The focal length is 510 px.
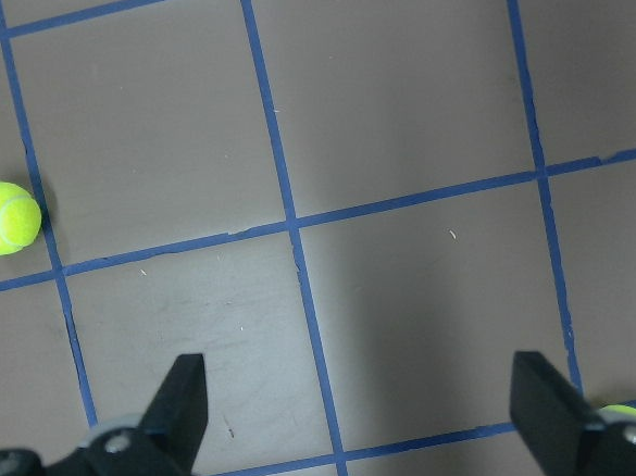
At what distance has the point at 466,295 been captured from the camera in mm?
481

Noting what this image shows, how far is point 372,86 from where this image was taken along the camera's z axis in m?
0.471

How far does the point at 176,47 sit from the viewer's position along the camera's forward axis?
0.477 metres

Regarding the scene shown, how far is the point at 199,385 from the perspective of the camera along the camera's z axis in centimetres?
13.8

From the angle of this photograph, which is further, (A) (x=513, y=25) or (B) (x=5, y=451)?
(A) (x=513, y=25)

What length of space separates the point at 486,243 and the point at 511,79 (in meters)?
0.152

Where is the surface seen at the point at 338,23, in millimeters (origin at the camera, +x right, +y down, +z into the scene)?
(19, -197, 469)

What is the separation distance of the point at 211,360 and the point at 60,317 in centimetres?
15.5

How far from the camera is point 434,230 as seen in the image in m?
0.478

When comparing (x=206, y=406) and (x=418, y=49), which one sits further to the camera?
(x=418, y=49)

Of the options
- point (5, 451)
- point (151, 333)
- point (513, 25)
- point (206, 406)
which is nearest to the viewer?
point (5, 451)

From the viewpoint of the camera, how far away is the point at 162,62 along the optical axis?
47.9 cm

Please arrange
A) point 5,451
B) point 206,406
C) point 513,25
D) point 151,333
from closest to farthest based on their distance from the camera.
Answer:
1. point 5,451
2. point 206,406
3. point 513,25
4. point 151,333

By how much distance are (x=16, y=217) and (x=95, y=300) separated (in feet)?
0.347

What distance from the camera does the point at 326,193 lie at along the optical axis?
0.481 m

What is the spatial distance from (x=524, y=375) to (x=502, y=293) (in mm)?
366

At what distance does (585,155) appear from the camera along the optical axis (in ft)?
1.532

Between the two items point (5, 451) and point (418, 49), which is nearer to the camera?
point (5, 451)

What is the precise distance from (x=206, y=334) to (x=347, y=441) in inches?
6.85

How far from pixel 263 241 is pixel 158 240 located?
0.335ft

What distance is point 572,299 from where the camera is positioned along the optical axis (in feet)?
1.565

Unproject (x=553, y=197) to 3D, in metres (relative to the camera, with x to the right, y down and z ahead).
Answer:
(0.219, -0.038, 0.471)

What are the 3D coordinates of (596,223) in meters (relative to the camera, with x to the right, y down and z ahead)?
(0.258, -0.014, 0.471)
